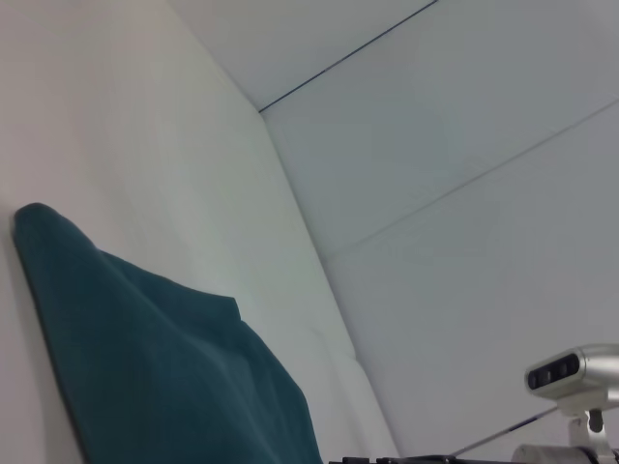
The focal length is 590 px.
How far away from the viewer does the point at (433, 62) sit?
110.0 centimetres.
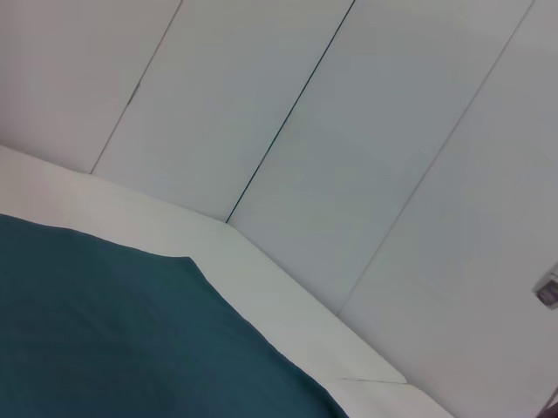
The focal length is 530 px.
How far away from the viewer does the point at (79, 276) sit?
57.3 centimetres.
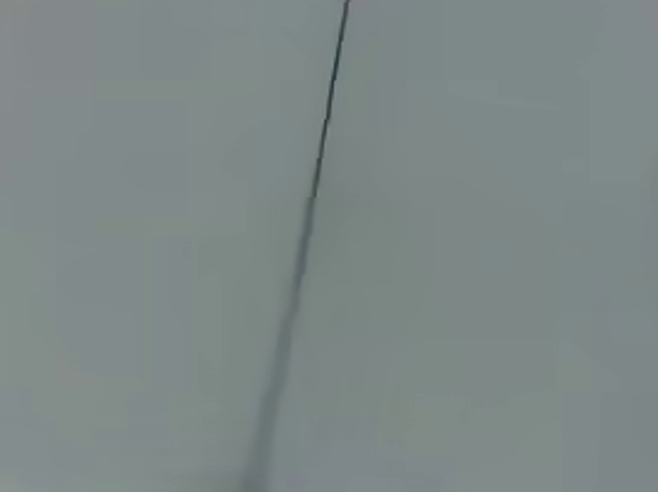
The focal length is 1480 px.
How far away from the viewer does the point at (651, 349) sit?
106.7 centimetres.
